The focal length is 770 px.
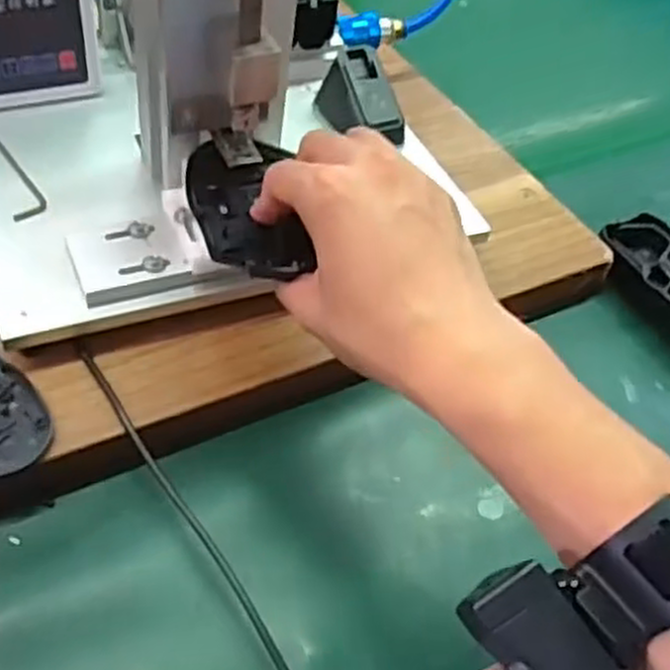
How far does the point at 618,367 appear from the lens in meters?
0.52

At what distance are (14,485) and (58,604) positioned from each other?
3.44 inches

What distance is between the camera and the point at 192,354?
1.436 ft

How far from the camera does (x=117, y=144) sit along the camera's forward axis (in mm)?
521

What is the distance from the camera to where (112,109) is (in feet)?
1.79

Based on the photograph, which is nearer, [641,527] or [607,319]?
[641,527]

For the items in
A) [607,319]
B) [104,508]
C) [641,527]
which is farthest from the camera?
[607,319]

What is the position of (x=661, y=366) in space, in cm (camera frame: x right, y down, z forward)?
(20.7, 2.5, 53.3)

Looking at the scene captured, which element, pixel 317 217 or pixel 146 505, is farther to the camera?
pixel 146 505

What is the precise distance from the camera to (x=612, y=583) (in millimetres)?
284

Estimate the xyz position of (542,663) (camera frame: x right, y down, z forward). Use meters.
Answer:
(0.073, 0.119, 0.275)

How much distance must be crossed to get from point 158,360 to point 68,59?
0.23 meters

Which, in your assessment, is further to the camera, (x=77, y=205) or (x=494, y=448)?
(x=77, y=205)

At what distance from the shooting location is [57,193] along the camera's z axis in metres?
0.48

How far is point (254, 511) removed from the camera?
17.65 inches

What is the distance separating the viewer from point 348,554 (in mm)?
435

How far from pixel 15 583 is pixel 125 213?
9.06 inches

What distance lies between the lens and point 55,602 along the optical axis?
0.36 m

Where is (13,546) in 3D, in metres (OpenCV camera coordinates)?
(-0.165, 0.109, 0.367)

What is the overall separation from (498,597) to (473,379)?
0.278 ft

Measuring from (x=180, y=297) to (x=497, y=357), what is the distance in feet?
0.65

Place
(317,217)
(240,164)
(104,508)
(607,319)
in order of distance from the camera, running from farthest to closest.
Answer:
(607,319)
(240,164)
(104,508)
(317,217)

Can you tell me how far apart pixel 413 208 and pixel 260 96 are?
0.12m
